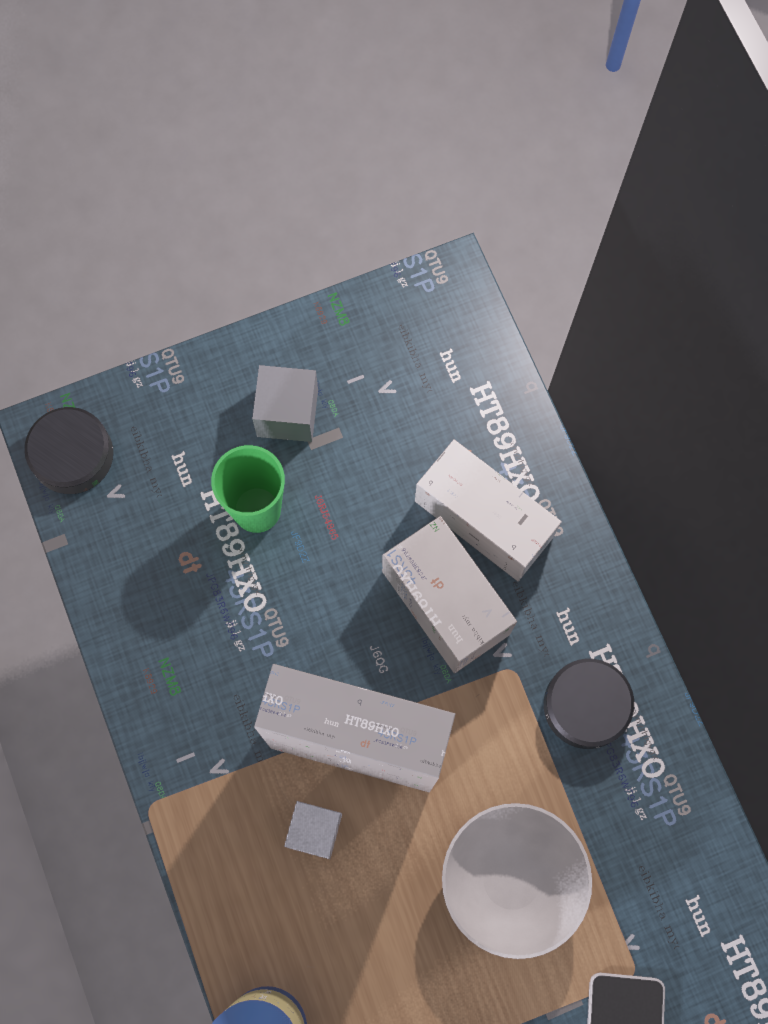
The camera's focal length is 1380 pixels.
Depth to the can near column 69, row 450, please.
1.39 m.
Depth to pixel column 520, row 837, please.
1.32 m.
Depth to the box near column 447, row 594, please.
1.31 m.
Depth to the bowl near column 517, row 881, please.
1.31 m.
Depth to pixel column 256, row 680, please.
1.36 m.
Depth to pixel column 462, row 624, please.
1.30 m.
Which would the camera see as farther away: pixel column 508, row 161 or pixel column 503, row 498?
Pixel column 508, row 161.
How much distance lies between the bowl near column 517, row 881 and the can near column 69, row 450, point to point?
0.61 m.
